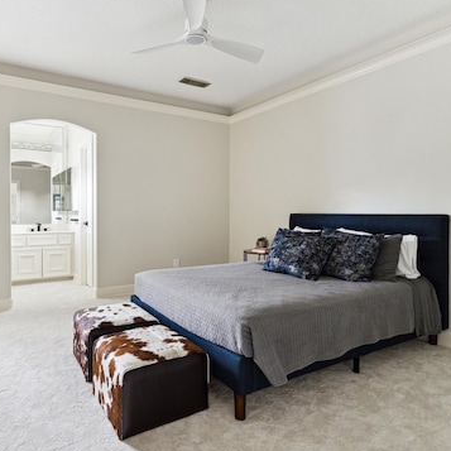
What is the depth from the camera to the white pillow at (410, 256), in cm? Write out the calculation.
Edges: (406, 234), (409, 279)
Real size across the view: about 38.3 cm
Apparent size = sqrt((409 - 406)^2 + (279 - 234)^2) = 45 px
Focal length: about 340 px
Distance = focal length * real size / apparent size = 340 * 38.3 / 45 = 289.4 cm
